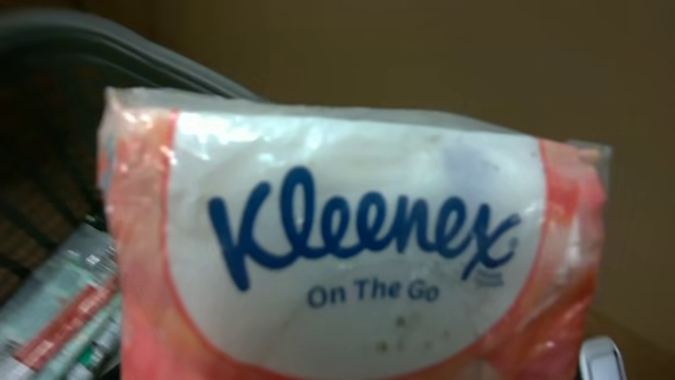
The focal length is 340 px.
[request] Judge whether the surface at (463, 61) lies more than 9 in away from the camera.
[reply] yes
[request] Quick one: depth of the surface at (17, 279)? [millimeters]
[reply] 367 mm or so.
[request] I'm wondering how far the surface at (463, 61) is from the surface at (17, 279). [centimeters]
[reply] My estimate is 55.6 cm.
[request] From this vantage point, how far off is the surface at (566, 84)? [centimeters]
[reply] Estimated at 37.7 cm.
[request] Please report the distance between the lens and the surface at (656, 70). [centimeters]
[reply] 33.6 cm or so.
